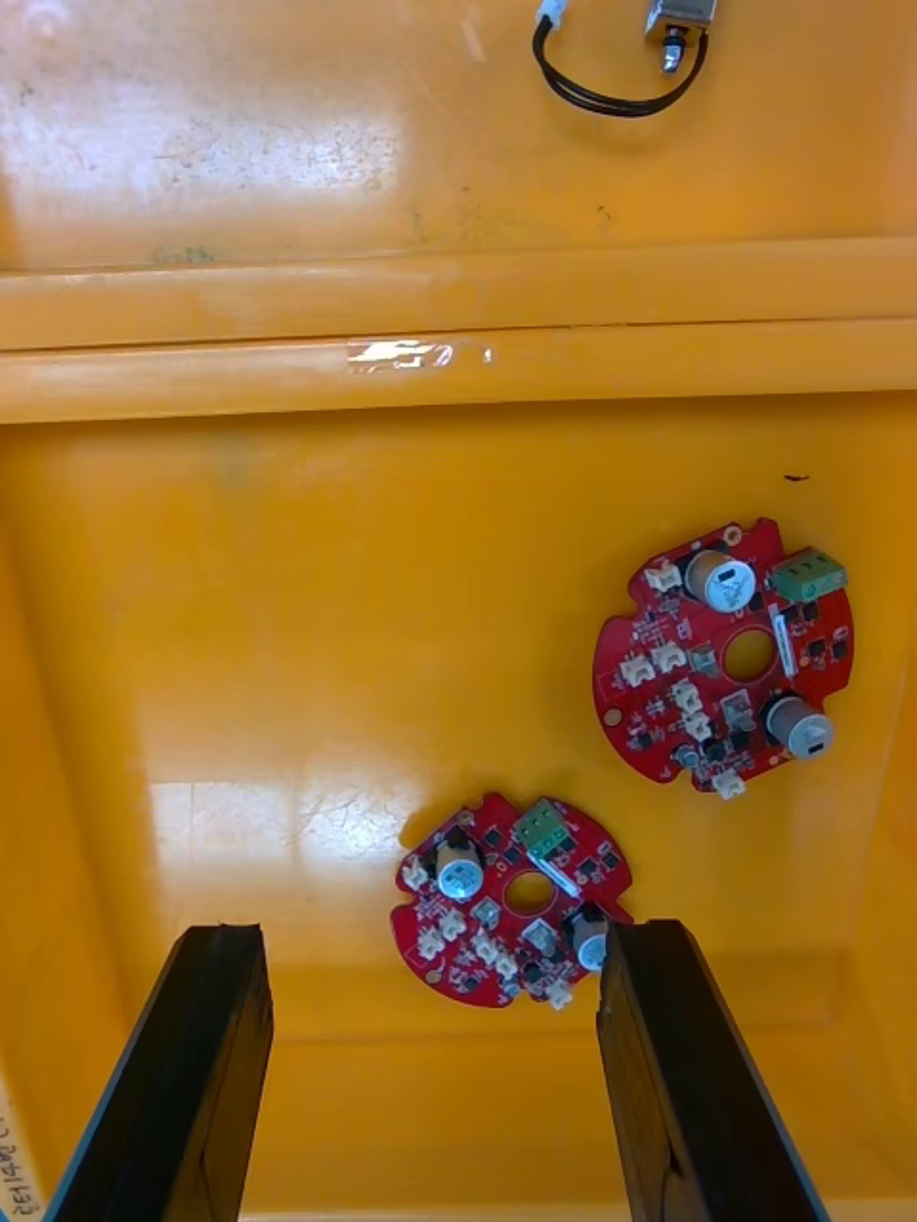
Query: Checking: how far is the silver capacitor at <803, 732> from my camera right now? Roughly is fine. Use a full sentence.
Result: The camera is separated from the silver capacitor at <803, 732> by 24 cm.
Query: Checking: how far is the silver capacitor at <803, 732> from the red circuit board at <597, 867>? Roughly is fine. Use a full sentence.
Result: Going straight from the silver capacitor at <803, 732> to the red circuit board at <597, 867> covers 9 cm.
